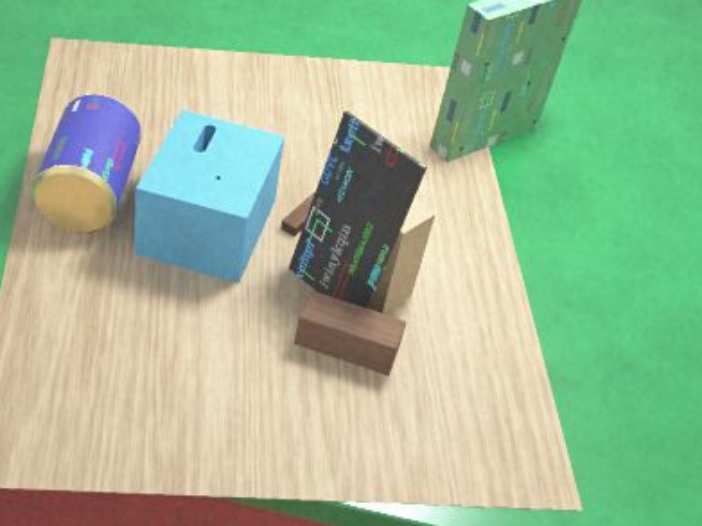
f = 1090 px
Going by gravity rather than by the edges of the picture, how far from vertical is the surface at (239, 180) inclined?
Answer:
90 degrees
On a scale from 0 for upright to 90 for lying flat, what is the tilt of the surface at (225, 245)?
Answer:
0 degrees
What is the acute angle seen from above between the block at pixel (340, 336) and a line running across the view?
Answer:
16 degrees
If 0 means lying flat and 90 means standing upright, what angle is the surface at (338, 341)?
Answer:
89 degrees
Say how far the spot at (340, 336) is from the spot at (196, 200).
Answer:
16.0 centimeters
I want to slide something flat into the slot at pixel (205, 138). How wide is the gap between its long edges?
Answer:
1.1 centimeters
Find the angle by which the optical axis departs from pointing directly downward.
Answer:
46 degrees
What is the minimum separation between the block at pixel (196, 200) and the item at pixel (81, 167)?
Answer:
2.1 centimeters
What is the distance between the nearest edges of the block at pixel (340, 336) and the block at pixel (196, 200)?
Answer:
6.6 centimeters
